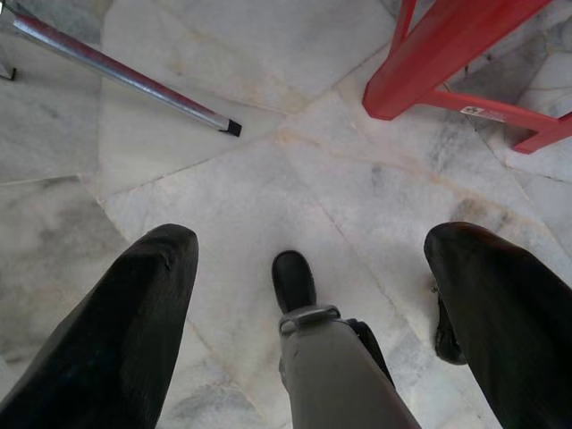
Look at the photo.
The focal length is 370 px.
1. Which of the surface at (143, 210) and the surface at (422, 63) is the camera farther from?
[A] the surface at (422, 63)
[B] the surface at (143, 210)
[B]
2. How far apart are the surface at (423, 391) and the surface at (67, 187) in real space, point to point?
[A] 50.5 cm
[B] 74.1 cm
[B]
3. Give the depth of the surface at (216, 365) relative to the camera.
[A] 65.2 cm
[B] 42.8 cm
[A]
4. What's the camera depth reading for the surface at (67, 187)?
[A] 64.5 cm
[B] 132.9 cm
[A]
5. Find the real distance, not the image one, between the surface at (422, 63) and the surface at (238, 163).
[A] 33.9 cm
[B] 77.7 cm
[C] 51.3 cm
[A]
6. How far is the surface at (216, 365) located from the surface at (143, 210)?
[A] 30.6 cm
[B] 15.1 cm
[A]
7. Need depth of the surface at (238, 163) from the camera.
[A] 65.3 cm
[B] 132.1 cm
[A]
